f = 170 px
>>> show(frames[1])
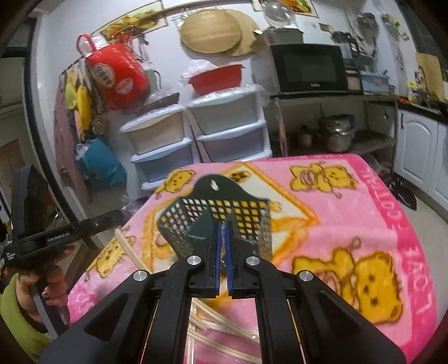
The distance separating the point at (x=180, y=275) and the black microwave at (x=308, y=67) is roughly 89.2 centimeters.
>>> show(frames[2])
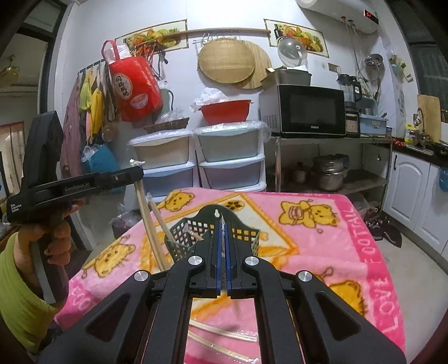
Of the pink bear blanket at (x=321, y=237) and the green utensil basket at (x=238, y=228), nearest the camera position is the green utensil basket.
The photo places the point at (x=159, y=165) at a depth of 86.0 centimeters.
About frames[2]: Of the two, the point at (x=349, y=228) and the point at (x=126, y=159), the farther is the point at (x=126, y=159).
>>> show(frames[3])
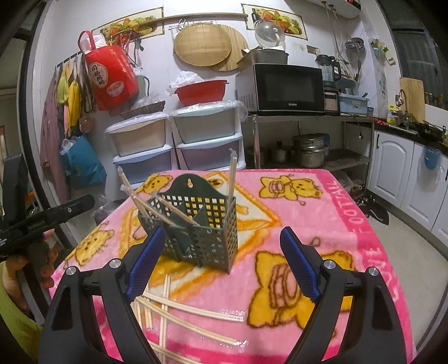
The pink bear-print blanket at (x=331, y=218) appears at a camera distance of 36.8 centimeters.
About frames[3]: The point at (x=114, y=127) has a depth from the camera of 69.5 centimeters.
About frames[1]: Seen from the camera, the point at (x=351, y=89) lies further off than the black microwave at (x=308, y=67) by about 9.3 centimeters.
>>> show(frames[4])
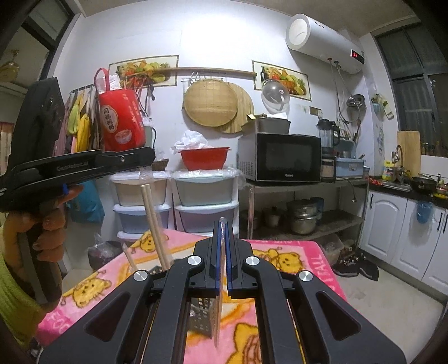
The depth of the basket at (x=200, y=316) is 25.5 centimeters.
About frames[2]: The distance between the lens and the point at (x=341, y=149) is 125.3 centimeters.
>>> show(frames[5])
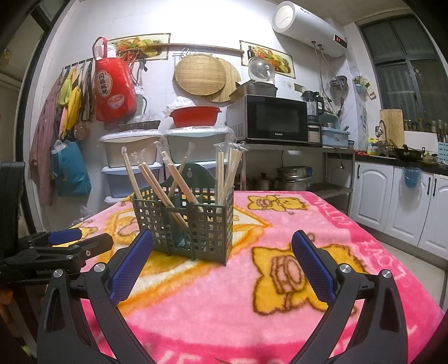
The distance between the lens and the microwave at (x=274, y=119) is 89.4 centimeters.
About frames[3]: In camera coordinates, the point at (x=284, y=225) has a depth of 38.1 centimeters.
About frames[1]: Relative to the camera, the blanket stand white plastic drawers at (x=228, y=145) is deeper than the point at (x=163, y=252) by 44.9 centimeters.
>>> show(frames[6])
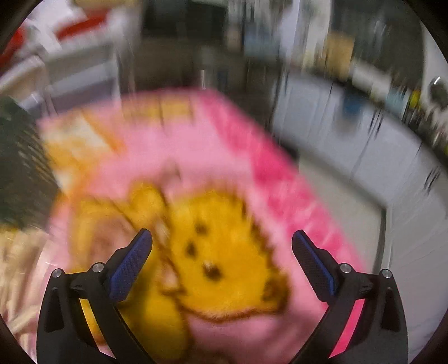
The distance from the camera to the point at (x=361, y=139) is 92.3 centimeters.
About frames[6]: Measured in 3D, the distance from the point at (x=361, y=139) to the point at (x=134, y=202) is 139.4 centimeters.
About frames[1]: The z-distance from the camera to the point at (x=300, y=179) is 48.1 centimeters.
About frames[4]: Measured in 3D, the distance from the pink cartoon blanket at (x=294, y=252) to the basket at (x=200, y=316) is 48.2 centimeters.
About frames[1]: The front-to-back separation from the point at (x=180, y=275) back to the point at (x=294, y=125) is 102.9 centimeters.
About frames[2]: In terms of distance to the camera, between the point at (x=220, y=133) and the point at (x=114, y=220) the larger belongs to the point at (x=114, y=220).
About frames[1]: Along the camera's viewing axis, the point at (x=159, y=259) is 34.0 centimeters out.
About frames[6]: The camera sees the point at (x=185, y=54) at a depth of 92.7 centimeters.
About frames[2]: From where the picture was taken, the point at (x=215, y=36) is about 88.2 centimeters away.
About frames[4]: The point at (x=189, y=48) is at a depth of 102.6 centimeters.
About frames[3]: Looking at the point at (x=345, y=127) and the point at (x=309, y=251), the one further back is the point at (x=345, y=127).
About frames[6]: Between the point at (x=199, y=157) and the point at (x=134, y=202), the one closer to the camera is the point at (x=134, y=202).
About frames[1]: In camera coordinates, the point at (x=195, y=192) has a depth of 29.5 centimeters.
